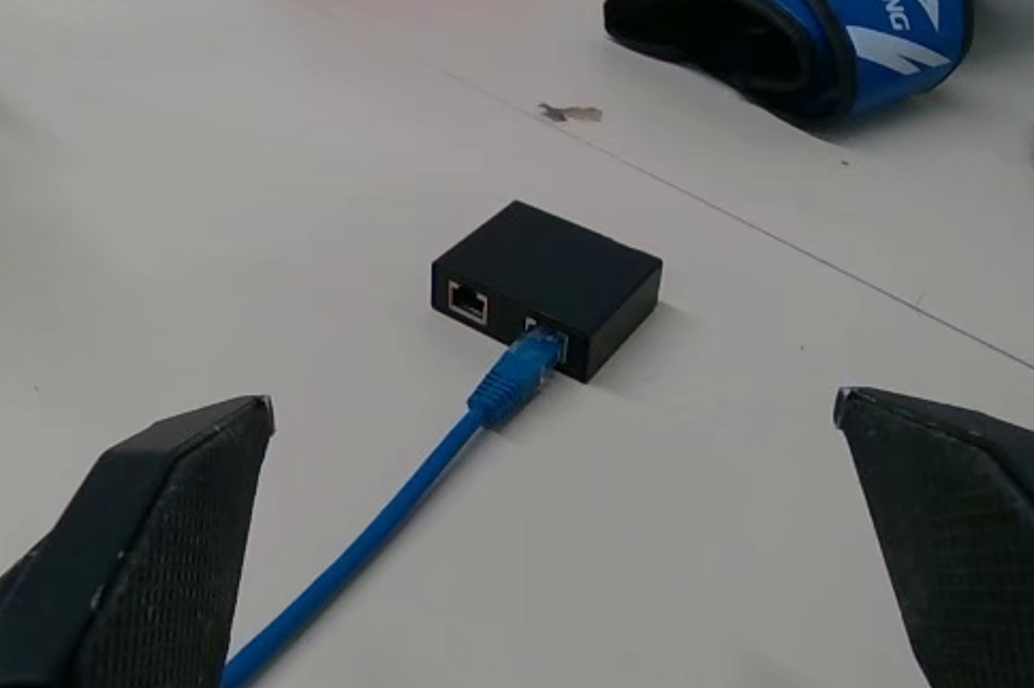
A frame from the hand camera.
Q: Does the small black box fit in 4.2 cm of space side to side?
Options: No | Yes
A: No
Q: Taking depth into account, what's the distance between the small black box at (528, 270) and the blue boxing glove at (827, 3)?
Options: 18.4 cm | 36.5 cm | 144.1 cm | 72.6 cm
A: 18.4 cm
